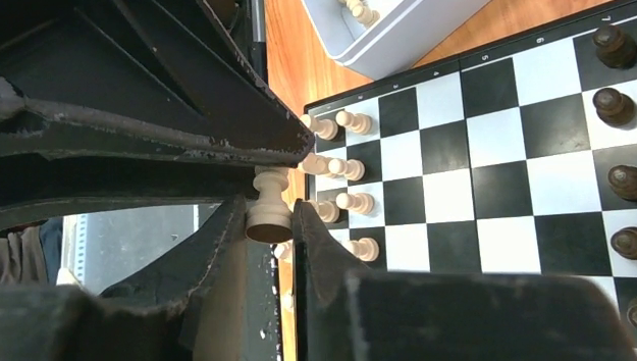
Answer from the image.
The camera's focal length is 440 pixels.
Depth estimate for the spot at pixel (198, 298), please. No need to be exact. Tell me briefly. -> Somewhere near 8cm.
I'm wondering how far the spot at pixel (422, 157) is from the spot at pixel (569, 187). No need to be exact. Tell me briefly. -> The distance is about 9cm.
Determine whether the spot at pixel (422, 157) is positioned at a distance of less than 68cm from the camera. Answer yes or no. -> yes
Determine the distance from the spot at pixel (39, 60) to the spot at pixel (496, 175). No need to be exact. Tell me briefly. -> Around 24cm.
Estimate the true distance between the spot at pixel (111, 166) and the spot at pixel (224, 330). No need to be exact. Tell me briefly. -> ~6cm
Guess how far the spot at pixel (224, 330) is from the lens. No need to be exact. Tell me briefly. -> About 11cm.
Verify: the spot at pixel (111, 166) has smaller depth from the camera than the spot at pixel (496, 175). Answer yes or no. -> yes
Along the viewing direction, how far away is the spot at pixel (569, 187)? No need to be exact. Tell me briefly. -> The camera is 24cm from the spot at pixel (569, 187).
